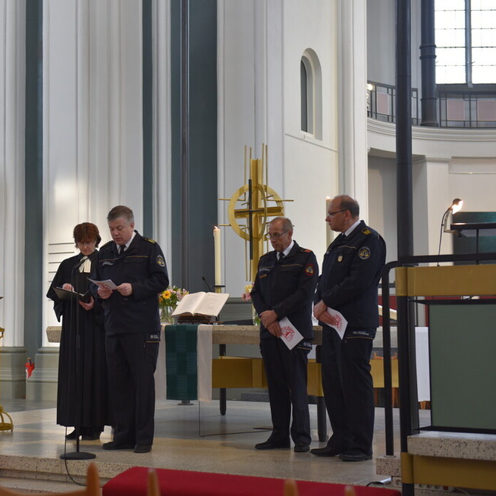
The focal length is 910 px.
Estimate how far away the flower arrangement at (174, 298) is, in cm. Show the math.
Opposite edges: (180, 287), (161, 308)
Physical size ≈ 24.6 cm
Apparent size = √((180 − 161)² + (308 − 287)²) = 28 px
Distance = focal length × physical size ÷ apparent size = 910 × 24.6 ÷ 28 = 799.5 cm
